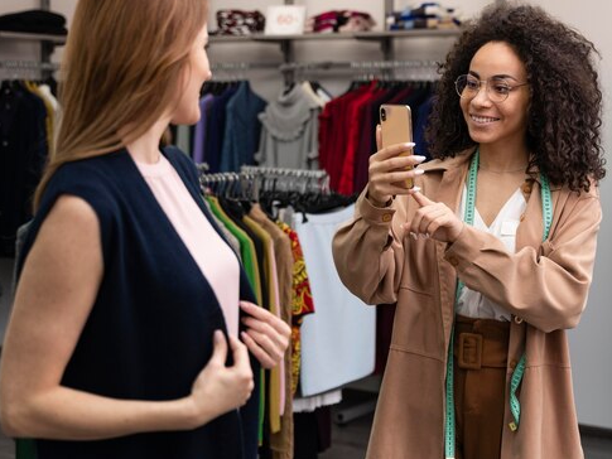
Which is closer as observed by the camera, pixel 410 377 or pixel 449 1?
pixel 410 377

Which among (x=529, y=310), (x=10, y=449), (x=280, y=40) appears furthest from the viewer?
(x=280, y=40)

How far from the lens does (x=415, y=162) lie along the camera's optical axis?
205cm

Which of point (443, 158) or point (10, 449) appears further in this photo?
point (10, 449)

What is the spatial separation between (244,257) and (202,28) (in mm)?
2416

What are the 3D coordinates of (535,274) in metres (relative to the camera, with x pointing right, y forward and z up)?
(0.45, 2.13, -0.09)

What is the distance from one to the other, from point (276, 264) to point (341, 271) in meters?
1.81

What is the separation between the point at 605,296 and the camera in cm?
534

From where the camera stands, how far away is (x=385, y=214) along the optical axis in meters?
2.13

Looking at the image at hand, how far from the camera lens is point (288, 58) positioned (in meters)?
6.31

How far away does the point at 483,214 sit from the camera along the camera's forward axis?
7.48 feet

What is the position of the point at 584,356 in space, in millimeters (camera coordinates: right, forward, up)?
(1381, 5413, -628)

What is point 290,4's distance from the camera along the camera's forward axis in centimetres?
623

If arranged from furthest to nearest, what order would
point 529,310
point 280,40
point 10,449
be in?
point 280,40 → point 10,449 → point 529,310

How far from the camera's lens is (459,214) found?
229 centimetres

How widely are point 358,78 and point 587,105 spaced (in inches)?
151

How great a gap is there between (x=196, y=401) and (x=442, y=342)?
89cm

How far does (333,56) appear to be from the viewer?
6.23m

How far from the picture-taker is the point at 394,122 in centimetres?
207

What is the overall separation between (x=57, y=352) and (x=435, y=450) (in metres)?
1.07

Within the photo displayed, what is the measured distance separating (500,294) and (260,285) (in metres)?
1.94

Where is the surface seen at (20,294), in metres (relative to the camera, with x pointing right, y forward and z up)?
(-0.35, 1.36, -0.08)

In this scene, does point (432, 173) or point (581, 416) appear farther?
point (581, 416)
